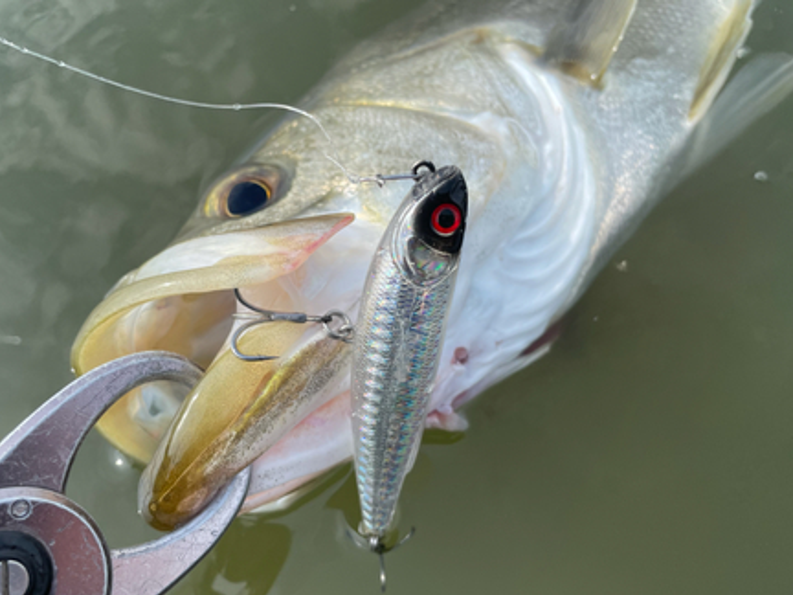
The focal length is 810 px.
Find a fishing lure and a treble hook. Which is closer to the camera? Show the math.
Fishing lure: pixel (402, 338), depth: about 17.6 cm
Treble hook: pixel (285, 318), depth: about 19.8 cm
Compare the depths: 17.6 < 19.8
Closer to the camera: fishing lure
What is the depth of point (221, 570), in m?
0.28
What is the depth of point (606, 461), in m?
0.28
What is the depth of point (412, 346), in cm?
17.8
